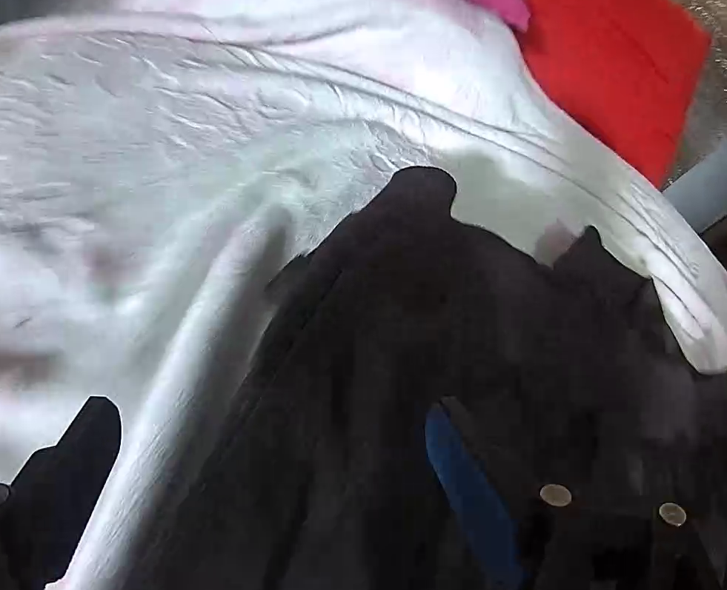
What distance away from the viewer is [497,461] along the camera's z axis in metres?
0.082

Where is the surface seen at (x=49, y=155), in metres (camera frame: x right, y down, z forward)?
(-0.175, -0.081, 0.203)

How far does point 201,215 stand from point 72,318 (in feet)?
0.287

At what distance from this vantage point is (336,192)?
27.6 centimetres

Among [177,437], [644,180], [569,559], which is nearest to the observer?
[569,559]

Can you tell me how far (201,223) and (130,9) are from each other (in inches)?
10.71

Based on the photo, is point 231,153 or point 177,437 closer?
point 177,437

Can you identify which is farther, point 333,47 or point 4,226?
point 333,47

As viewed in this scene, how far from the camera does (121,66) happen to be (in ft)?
0.851

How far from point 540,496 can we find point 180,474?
147 mm

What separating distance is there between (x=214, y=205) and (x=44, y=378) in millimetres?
127

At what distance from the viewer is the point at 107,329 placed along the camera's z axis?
0.584 feet

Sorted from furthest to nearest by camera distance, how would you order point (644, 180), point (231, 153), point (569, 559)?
point (644, 180) > point (231, 153) > point (569, 559)

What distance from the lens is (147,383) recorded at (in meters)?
0.175

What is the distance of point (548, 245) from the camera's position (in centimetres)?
36.7

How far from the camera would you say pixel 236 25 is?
0.340 meters

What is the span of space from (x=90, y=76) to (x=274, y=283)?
0.203 m

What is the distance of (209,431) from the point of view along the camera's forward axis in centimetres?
18.0

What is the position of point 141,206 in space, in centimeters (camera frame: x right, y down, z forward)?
(-11.5, -4.7, 21.3)

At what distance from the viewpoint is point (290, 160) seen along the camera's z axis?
27.4cm

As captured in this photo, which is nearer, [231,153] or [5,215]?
[5,215]

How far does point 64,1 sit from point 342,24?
0.844ft

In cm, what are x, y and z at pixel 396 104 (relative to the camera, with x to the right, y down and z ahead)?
(3.3, -16.0, 36.1)
